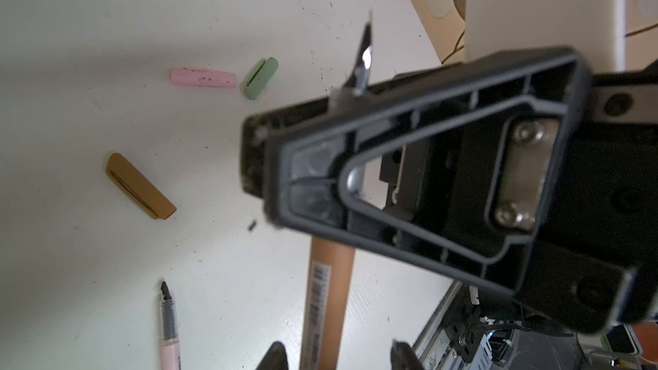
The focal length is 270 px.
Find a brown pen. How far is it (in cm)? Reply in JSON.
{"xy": [326, 298], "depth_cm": 7.4}
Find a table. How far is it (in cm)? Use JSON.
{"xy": [63, 277], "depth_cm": 18.1}
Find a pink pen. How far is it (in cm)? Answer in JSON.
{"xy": [172, 357], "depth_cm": 19.7}
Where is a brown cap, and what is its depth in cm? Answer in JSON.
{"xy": [140, 185], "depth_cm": 21.1}
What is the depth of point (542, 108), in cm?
6.5
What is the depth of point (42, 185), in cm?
18.6
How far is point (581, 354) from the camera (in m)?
0.61
